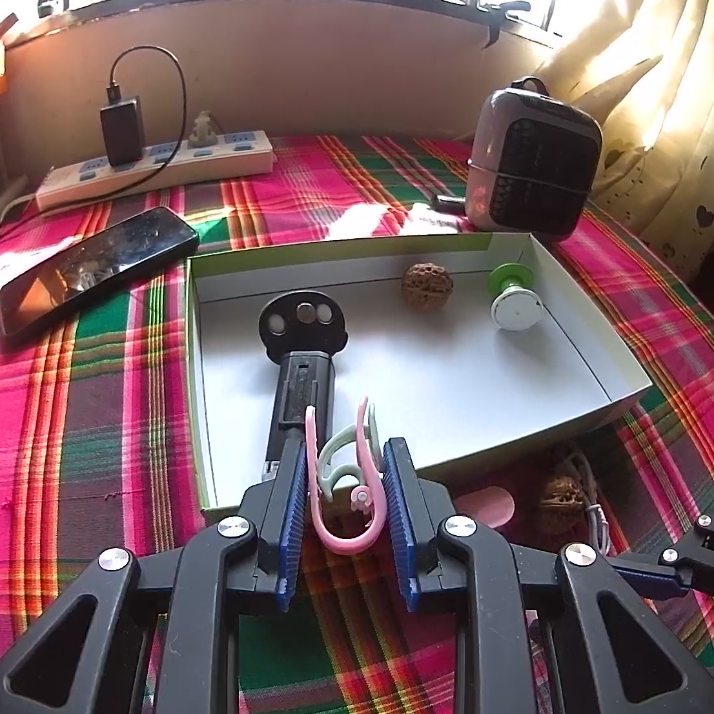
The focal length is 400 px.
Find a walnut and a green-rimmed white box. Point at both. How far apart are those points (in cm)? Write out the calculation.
Walnut: pixel (426, 286), depth ≈ 23.5 cm
Green-rimmed white box: pixel (344, 246), depth ≈ 23.7 cm
Gap across the image ≈ 5.5 cm
Depth gap = 23.7 - 23.5 = 0.2 cm
Total distance = √(gap across the image² + depth gap²) = √(5.5² + 0.2²) = 5.5 cm
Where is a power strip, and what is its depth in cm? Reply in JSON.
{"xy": [206, 164], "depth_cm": 34.6}
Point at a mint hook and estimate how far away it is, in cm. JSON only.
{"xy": [346, 473], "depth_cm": 12.8}
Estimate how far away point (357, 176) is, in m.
0.39
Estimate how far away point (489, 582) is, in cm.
6.1
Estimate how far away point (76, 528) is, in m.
0.14
